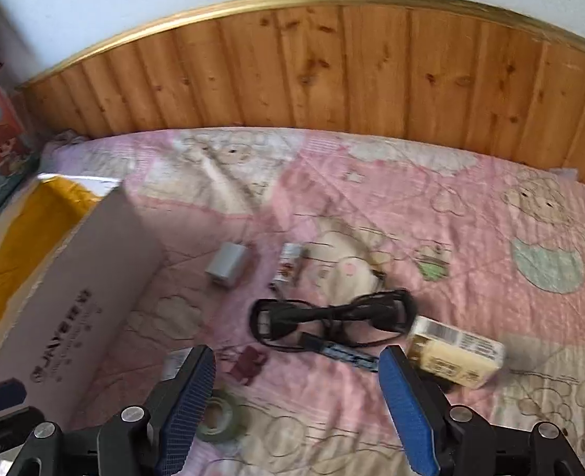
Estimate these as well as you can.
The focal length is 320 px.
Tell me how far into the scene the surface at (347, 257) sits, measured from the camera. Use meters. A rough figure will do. roughly 0.33m
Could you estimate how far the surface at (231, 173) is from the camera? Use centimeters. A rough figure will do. roughly 46cm
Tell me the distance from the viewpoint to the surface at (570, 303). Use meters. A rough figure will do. roughly 0.25m
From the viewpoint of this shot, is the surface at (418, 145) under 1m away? yes
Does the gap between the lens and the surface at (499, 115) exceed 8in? yes
